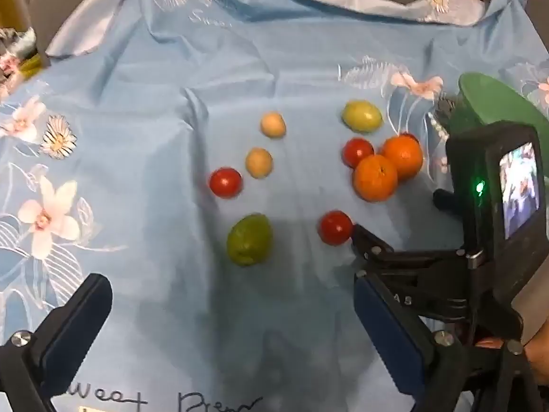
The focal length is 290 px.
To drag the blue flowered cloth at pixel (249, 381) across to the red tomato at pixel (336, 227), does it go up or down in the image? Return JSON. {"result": "up"}
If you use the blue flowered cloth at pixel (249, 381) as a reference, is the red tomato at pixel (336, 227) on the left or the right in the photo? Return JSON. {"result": "right"}
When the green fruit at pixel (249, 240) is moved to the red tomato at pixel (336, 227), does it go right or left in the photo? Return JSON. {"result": "right"}
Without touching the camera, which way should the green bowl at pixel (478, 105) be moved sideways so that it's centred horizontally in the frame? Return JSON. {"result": "left"}
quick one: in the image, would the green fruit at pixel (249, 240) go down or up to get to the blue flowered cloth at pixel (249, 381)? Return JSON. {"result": "down"}
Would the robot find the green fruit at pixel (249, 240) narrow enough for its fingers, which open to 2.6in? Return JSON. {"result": true}
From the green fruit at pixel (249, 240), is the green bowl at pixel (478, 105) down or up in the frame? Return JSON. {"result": "up"}
